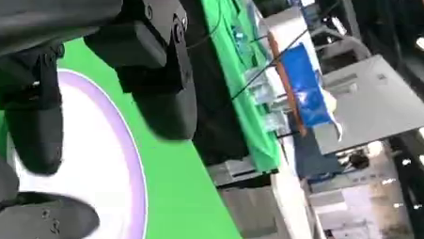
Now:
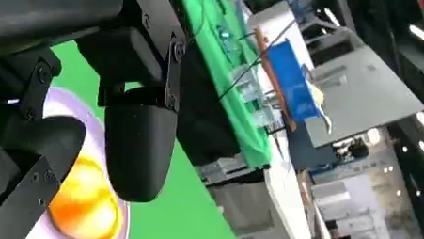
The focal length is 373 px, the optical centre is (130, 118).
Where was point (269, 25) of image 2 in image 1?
[279, 30]
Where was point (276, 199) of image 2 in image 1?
[282, 204]
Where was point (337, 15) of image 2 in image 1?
[344, 24]
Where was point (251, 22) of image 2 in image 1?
[262, 25]
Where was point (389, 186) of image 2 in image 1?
[387, 198]
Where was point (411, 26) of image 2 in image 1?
[418, 39]
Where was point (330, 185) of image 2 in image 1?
[328, 195]
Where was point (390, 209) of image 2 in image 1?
[386, 221]
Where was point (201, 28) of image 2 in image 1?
[217, 26]
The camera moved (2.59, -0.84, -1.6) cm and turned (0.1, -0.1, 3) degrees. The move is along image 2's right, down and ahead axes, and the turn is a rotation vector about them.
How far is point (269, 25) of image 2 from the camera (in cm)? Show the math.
Same point in image 1: (279, 30)
Lens distortion: small
Corrected for the turn = (279, 30) rotated by (-0.1, 0.1, -3) degrees = (275, 23)
Shift in x = 275 − 269 = 6 px, too small to triangulate
Depth by eye ≈ 188.0 cm
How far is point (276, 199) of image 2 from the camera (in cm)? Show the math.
Same point in image 1: (282, 204)
Lens distortion: small
Corrected for the turn = (282, 204) rotated by (-0.1, 0.1, -3) degrees = (287, 197)
Shift in x = 287 − 276 = 11 px
Pixels from centre = 287 − 130 = 157 px
Depth = (focal length × move right − pixels from centre × move ahead) ÷ shift = (373 × 2.59 − 157 × (-1.6)) ÷ 11 = (966.07 − (-251.2)) ÷ 11 = 1217.27 ÷ 11 = 110.7 cm
